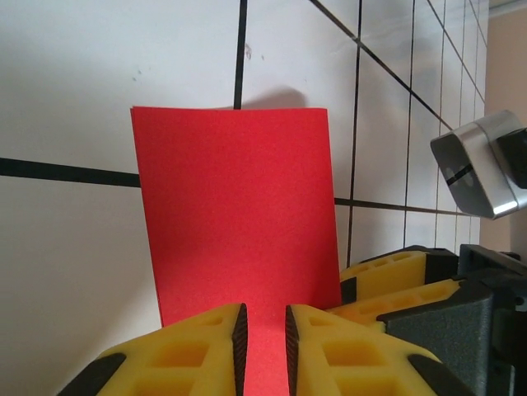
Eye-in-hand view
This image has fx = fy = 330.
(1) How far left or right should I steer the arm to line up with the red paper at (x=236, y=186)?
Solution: 11 millimeters left
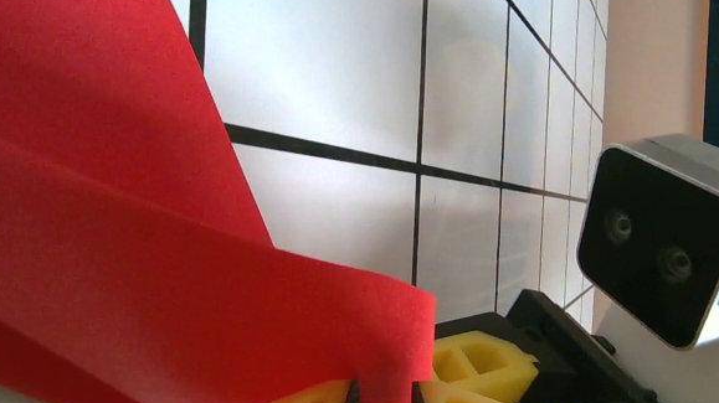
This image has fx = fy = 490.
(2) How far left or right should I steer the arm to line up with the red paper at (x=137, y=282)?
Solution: 41 millimeters left
